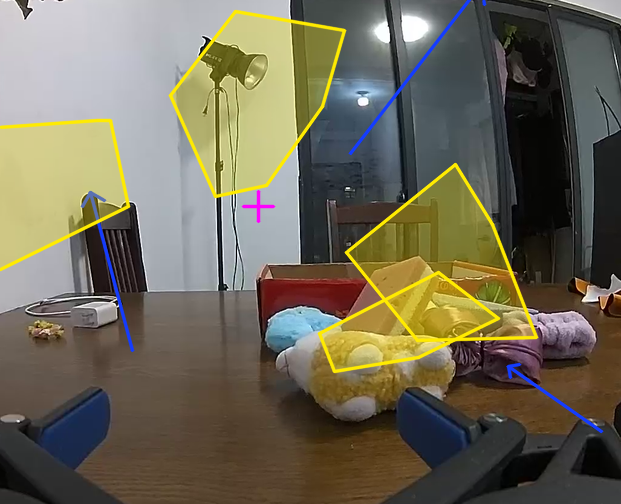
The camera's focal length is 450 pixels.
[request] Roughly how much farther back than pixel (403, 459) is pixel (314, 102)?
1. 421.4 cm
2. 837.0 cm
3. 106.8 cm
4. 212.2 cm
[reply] 4
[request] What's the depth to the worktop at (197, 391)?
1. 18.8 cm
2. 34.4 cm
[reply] 2
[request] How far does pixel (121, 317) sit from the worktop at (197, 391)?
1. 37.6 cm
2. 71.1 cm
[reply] 1
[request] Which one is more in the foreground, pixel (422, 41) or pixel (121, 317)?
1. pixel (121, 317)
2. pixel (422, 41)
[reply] 1
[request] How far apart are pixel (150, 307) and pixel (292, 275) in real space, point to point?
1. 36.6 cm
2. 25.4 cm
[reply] 2
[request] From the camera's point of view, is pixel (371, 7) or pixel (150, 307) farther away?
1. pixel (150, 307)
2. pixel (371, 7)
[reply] 2
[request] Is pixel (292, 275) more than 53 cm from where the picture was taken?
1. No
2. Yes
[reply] 2
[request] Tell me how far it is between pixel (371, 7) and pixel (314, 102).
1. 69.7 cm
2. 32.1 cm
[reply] 1
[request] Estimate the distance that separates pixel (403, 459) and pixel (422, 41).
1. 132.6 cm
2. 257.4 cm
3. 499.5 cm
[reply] 2
